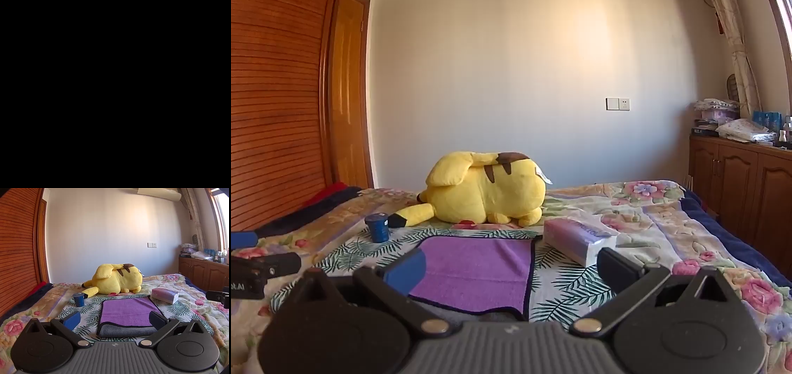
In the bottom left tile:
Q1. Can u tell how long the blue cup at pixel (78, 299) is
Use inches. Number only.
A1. 3.1

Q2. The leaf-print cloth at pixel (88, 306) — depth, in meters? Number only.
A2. 0.558

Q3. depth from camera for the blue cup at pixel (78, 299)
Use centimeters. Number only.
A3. 54.4

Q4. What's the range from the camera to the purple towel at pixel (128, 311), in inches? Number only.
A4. 19.4

